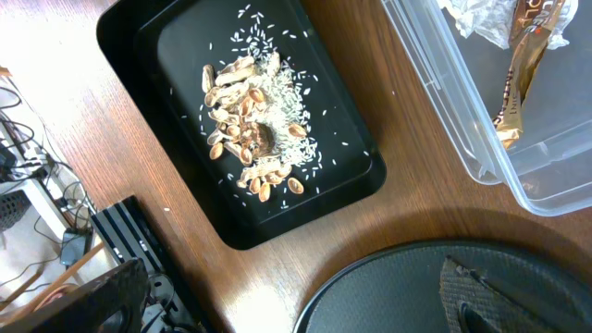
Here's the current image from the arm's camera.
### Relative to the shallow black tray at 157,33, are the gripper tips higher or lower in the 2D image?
lower

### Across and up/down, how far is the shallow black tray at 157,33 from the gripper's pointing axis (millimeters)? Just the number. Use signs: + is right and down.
-146, -60

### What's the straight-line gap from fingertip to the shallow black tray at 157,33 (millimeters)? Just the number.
313

